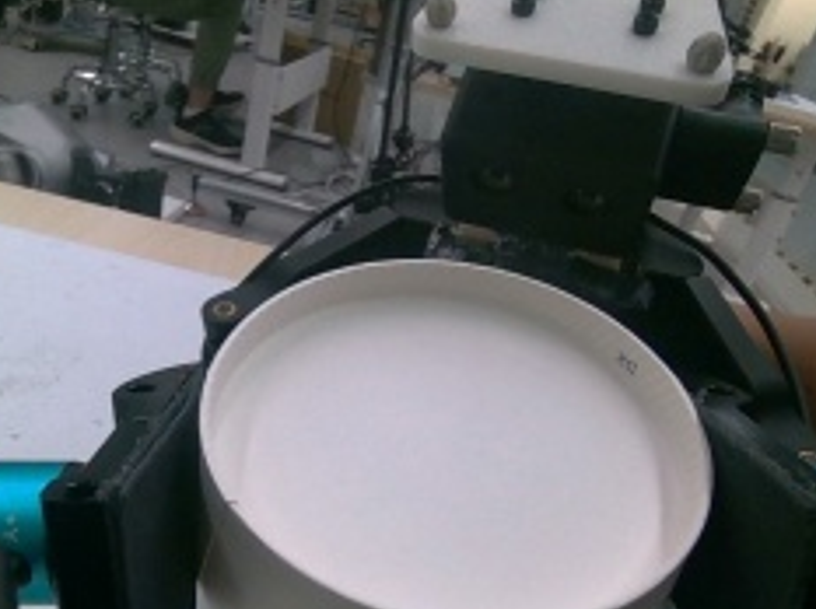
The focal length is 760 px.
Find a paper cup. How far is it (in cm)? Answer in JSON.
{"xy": [460, 456], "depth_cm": 7.9}
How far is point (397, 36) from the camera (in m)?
1.632
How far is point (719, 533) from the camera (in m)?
0.085
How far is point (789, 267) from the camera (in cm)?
307.3
